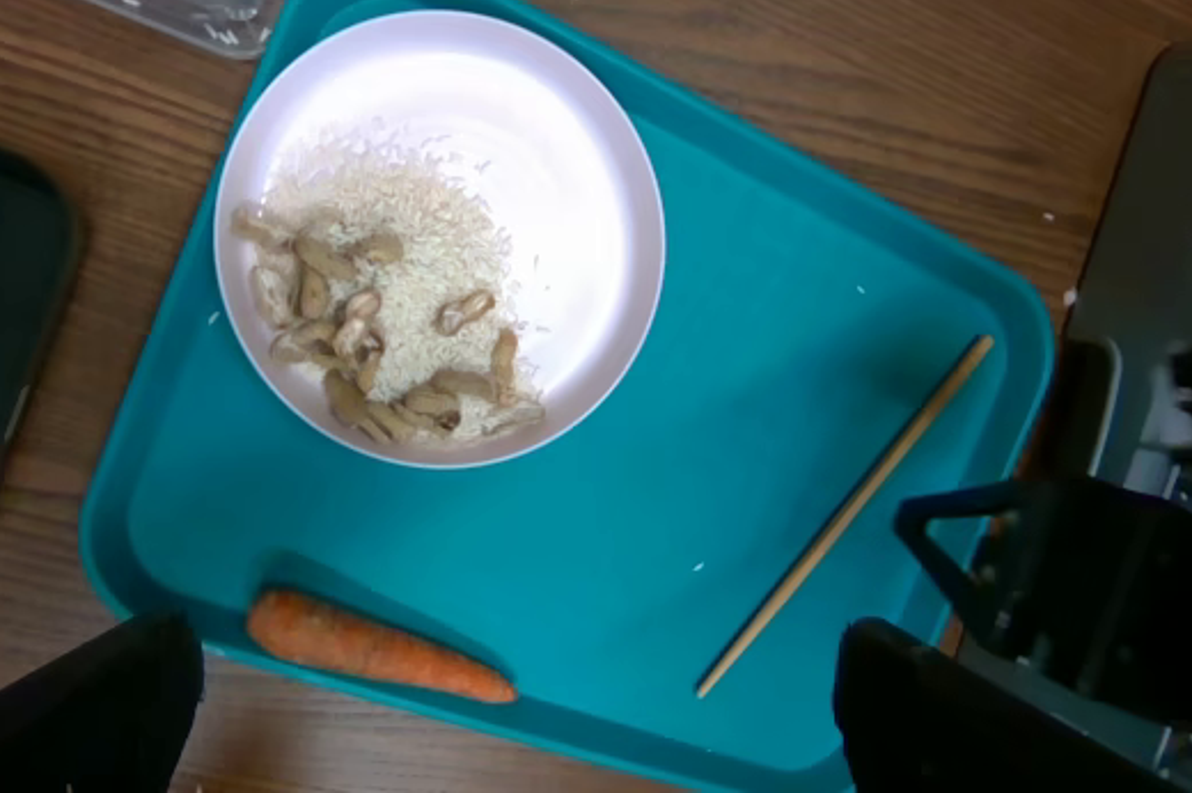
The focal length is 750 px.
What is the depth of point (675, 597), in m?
0.372
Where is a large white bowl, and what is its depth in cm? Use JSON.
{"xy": [450, 74], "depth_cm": 30.9}
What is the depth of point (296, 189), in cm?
30.4
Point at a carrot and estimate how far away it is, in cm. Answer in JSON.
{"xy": [306, 631], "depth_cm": 30.9}
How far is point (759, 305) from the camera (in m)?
0.362
